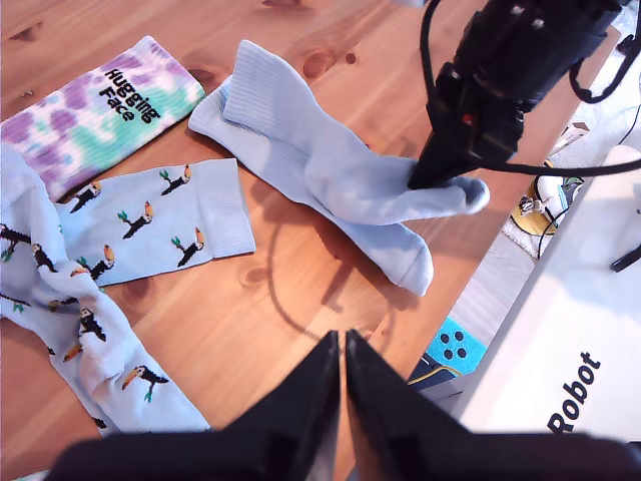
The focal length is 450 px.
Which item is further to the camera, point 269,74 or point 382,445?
point 269,74

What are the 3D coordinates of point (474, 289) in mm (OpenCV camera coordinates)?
(435, 127, 1346)

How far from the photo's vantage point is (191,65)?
0.391 metres

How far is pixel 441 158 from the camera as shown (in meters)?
0.298

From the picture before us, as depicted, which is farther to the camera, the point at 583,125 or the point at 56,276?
the point at 583,125

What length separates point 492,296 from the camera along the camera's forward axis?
1356 millimetres

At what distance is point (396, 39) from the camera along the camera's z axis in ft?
1.557

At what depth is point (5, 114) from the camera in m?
0.330

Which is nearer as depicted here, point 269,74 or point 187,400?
point 187,400

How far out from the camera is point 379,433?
0.262 feet

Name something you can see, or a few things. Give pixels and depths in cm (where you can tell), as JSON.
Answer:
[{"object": "light-blue sock", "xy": [341, 180], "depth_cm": 35.1}, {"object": "tie-dye sock", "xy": [91, 114]}]

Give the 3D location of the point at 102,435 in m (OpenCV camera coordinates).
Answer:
(-0.137, 0.115, 0.278)

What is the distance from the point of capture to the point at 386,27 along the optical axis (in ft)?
1.562

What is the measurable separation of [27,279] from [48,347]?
4.3cm

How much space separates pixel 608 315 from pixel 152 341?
377 millimetres

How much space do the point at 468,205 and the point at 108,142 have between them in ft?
0.877

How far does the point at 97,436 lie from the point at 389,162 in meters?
0.265

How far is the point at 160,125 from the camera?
0.355 meters
